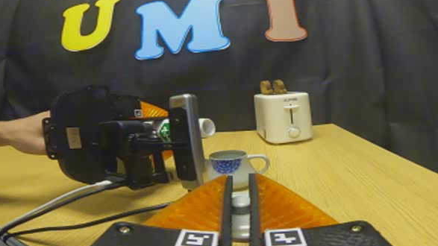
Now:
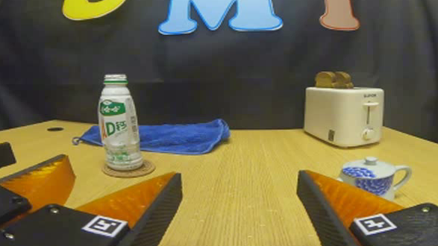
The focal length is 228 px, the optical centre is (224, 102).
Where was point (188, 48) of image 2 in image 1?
[158, 70]
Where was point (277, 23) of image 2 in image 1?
[226, 42]
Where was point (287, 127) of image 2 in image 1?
[244, 129]
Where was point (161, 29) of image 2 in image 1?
[137, 55]
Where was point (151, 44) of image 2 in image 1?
[131, 67]
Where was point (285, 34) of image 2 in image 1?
[235, 51]
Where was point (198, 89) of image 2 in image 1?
[168, 102]
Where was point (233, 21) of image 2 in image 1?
[190, 45]
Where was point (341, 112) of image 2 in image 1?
[268, 114]
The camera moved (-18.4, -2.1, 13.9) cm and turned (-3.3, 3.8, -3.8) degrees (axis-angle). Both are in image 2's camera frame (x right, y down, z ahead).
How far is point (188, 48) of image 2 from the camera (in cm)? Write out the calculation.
Same point in image 1: (158, 70)
Lens distortion: too large to triangulate
Depth ≈ 65.1 cm
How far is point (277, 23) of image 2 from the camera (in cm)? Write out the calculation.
Same point in image 1: (226, 42)
Lens distortion: too large to triangulate
Depth ≈ 63.1 cm
